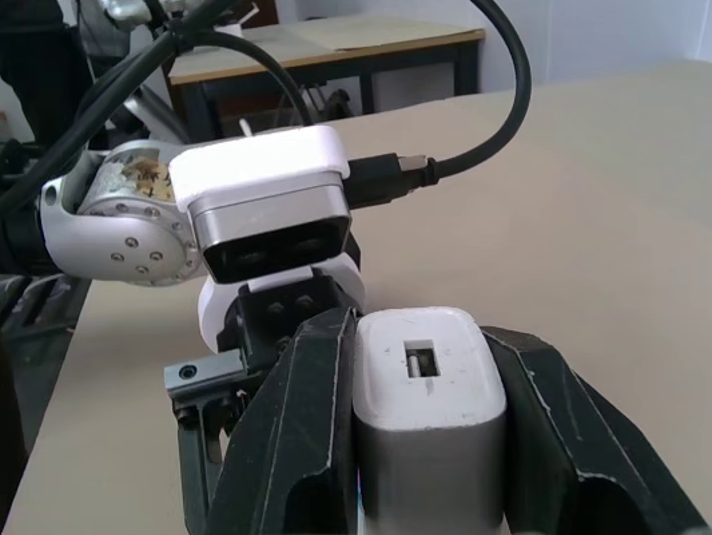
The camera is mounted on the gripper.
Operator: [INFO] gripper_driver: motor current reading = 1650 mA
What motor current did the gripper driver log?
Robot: The logged motor current was 1650 mA.
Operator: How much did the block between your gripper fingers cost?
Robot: Can't tell from the photo.
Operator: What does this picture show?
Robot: It shows a gripper holding a small white-topped block with a port over a beige table, with a silver and black robot arm and a cabled camera-like device beside it.
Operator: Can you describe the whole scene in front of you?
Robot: Black gripper fingers are holding a white-topped block with a small rectangular port, above a beige tabletop. To the left is a silver and black robot arm carrying a camera-like device with a white cover and a thick black cable plugged into it. Another table stands in the background near a pale wall.
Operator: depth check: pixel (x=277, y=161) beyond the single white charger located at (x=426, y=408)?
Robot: yes
